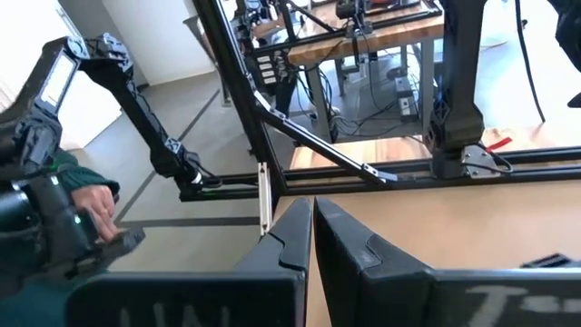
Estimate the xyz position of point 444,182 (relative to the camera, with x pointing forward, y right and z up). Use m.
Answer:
(0.625, 0.329, -0.040)

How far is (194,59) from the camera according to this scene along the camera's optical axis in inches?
166.45

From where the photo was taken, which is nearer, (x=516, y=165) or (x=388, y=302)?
(x=388, y=302)

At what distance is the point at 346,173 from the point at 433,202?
209 mm

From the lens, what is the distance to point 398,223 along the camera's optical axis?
23.19 inches

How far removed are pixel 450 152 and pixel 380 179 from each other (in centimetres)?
15.1

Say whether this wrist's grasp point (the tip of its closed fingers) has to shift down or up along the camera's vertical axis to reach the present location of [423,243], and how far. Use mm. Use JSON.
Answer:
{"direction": "down", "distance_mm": 129}

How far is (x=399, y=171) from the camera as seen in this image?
69.3cm

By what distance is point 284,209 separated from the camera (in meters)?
0.73

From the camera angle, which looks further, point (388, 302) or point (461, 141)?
point (461, 141)

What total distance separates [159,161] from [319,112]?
1490 millimetres

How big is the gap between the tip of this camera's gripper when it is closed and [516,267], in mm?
511

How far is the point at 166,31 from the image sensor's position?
3.99 metres

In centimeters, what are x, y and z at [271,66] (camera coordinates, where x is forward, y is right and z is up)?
(229.9, -13.7, 74.9)

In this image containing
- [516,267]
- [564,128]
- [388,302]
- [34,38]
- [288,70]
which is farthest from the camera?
[34,38]

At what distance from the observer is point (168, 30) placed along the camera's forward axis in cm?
399.3

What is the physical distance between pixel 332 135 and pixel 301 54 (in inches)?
24.98

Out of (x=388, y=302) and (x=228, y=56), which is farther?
(x=228, y=56)

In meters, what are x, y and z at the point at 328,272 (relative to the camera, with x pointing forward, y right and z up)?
(0.084, 0.011, -0.031)

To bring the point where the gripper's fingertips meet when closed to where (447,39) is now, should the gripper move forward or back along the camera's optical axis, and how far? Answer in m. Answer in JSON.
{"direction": "forward", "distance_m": 0.328}

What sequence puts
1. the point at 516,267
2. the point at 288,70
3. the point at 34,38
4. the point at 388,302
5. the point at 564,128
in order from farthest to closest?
the point at 34,38, the point at 288,70, the point at 564,128, the point at 516,267, the point at 388,302

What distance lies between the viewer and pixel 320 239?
91 millimetres

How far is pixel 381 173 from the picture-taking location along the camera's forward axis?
66.7 cm

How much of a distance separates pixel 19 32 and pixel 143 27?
132.5 centimetres

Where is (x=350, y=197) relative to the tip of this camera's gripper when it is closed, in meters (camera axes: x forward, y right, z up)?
(0.578, 0.131, -0.061)

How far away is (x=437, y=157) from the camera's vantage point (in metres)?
0.60

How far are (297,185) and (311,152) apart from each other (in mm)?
137
